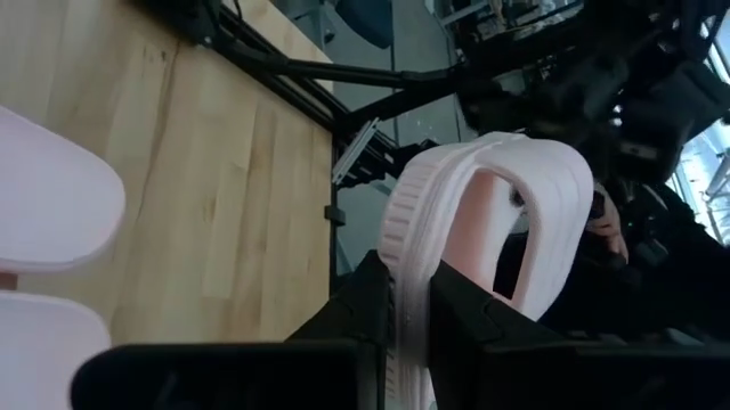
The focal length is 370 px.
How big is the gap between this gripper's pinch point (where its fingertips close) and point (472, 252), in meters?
0.04

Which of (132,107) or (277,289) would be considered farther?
(277,289)

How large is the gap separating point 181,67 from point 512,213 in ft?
1.67

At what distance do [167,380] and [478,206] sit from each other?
0.12 metres

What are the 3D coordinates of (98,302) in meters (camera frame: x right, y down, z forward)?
(-0.261, 0.091, 0.356)

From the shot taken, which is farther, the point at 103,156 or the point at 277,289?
the point at 277,289

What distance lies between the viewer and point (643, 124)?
0.27 metres

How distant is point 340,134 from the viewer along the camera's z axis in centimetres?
77.3

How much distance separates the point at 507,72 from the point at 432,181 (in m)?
0.58

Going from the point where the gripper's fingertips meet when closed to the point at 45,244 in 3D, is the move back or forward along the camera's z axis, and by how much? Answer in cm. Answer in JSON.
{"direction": "forward", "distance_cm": 7.9}

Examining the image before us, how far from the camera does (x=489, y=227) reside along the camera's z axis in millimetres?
142

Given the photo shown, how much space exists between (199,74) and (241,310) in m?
0.34

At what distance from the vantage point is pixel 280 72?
604mm

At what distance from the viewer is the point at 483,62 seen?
59.5cm

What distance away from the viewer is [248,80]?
23.66 inches

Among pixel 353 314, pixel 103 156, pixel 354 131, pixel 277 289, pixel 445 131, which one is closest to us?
pixel 353 314

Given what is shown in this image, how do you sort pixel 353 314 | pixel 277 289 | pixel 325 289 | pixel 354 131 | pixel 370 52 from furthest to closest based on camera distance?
pixel 370 52, pixel 354 131, pixel 325 289, pixel 277 289, pixel 353 314

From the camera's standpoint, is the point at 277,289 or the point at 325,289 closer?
the point at 277,289

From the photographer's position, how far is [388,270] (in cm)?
9.1

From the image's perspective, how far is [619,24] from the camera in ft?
1.01

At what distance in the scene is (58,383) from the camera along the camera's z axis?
0.604 feet

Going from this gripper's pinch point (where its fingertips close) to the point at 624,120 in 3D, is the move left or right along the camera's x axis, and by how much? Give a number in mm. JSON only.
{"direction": "right", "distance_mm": 181}

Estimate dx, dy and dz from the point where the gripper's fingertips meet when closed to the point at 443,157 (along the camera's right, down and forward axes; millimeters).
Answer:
(12, -34, 0)

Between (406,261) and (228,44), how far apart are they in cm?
57.3

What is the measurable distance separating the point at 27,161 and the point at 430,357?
8.99 inches

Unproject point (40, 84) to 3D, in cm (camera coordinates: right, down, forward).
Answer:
(-31.8, -12.1, 35.6)

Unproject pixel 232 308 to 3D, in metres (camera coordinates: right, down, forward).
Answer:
(-0.176, 0.130, 0.480)
